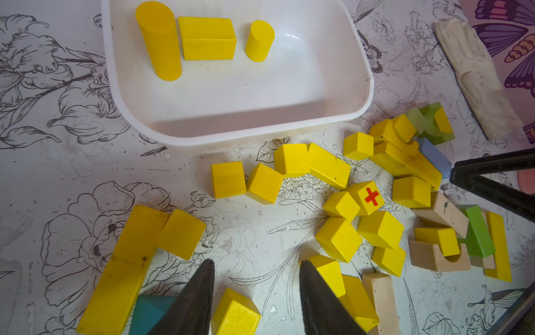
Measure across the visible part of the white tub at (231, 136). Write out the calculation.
Physical span ~ 24.1 cm
Edge pixels: (108, 76), (373, 76)
Apparent span = 373 - 108 = 265 px
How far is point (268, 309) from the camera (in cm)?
18.8
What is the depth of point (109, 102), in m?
0.19
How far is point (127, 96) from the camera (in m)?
0.14
